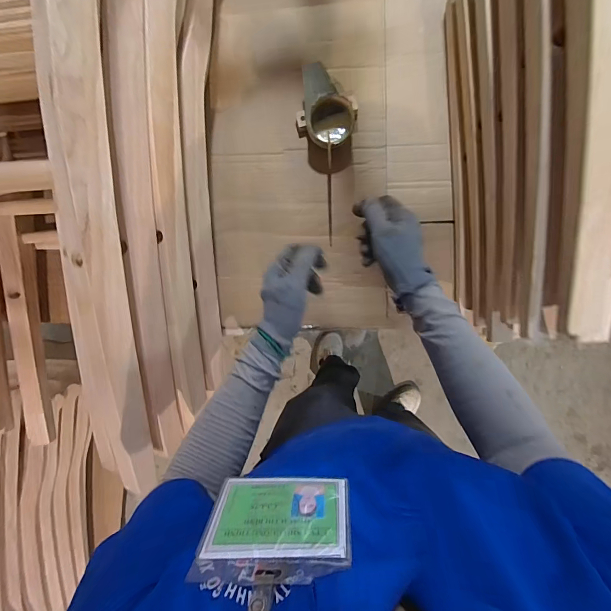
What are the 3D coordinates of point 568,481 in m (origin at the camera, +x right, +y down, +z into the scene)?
(0.208, 0.139, 0.279)

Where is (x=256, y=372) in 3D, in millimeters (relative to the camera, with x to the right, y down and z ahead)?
(-55, 76, 399)

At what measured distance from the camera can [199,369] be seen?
0.53m

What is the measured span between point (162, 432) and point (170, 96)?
0.48 meters

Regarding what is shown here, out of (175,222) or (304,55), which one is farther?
(304,55)

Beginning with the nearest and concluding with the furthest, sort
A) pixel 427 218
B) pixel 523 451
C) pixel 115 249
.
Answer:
pixel 523 451
pixel 115 249
pixel 427 218

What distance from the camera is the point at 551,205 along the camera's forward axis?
35.7 centimetres

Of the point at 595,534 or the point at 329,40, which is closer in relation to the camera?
the point at 595,534

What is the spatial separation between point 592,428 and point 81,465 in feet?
5.94

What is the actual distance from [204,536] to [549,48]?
52.4 centimetres

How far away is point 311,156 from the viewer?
659 millimetres

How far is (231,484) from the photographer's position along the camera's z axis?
28.2cm

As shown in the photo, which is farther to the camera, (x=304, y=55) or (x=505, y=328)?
(x=304, y=55)

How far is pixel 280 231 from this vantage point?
0.67 m

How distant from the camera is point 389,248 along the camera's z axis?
15.53 inches

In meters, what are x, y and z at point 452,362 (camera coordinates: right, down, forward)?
(0.160, 0.062, 0.386)

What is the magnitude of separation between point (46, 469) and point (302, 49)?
1324 millimetres

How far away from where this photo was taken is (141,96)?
46.0 cm

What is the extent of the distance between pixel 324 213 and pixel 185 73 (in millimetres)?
318

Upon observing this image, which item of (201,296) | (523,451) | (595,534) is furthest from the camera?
(201,296)

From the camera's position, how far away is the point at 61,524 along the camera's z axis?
1150 mm

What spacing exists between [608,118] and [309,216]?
0.45 meters

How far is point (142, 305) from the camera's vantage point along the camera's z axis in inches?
18.44
